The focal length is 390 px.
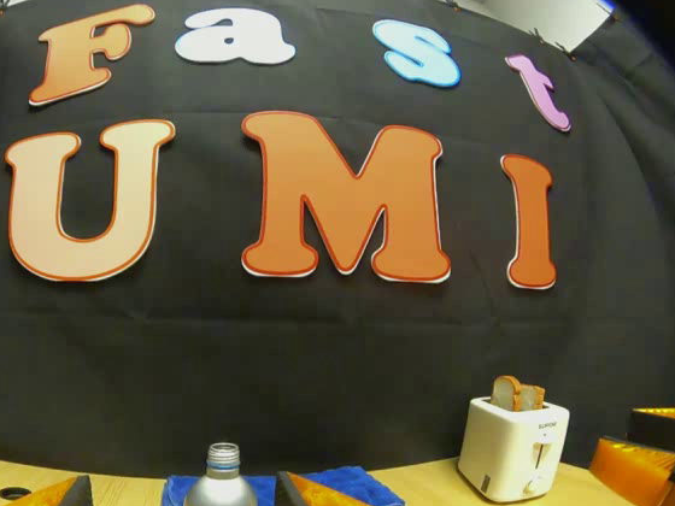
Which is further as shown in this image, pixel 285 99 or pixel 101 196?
pixel 285 99

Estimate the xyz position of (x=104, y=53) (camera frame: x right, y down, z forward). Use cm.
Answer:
(-41.8, -51.2, 61.3)

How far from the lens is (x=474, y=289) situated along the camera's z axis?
68.5cm

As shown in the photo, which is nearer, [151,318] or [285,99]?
[151,318]

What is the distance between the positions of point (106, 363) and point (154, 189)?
334 millimetres

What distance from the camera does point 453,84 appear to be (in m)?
0.81

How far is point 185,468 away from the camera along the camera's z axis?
50.7cm

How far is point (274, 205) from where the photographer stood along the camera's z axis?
61.7cm

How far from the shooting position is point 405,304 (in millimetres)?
669

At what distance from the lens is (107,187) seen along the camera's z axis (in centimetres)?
55.5

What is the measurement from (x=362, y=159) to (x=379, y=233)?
0.510 feet

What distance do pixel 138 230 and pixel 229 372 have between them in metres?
0.30

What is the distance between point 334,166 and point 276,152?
102mm

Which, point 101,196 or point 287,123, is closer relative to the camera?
point 101,196

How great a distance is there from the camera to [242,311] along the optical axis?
1.906 ft

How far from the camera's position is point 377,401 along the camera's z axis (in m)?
0.63

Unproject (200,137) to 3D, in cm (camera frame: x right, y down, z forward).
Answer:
(-21.7, -23.3, 61.7)

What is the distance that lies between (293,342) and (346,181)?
321 mm

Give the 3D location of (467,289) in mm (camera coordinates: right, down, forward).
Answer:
(242, 63, 683)

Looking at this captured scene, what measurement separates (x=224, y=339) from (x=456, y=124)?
2.225 feet

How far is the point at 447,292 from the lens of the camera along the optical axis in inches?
26.69
